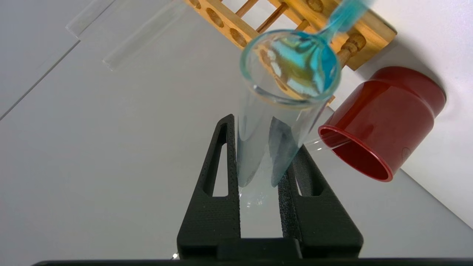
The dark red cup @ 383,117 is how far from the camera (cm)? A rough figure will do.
The distance from the camera to the dark red cup @ 383,117 is 21cm.
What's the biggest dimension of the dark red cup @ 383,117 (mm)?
Lengthwise, the dark red cup @ 383,117 comes in at around 111mm.
